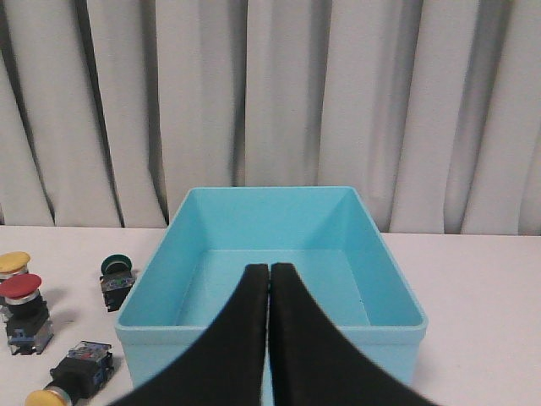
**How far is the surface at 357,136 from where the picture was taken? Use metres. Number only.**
0.609

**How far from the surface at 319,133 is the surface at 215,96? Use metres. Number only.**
0.165

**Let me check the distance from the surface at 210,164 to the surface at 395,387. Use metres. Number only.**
0.609

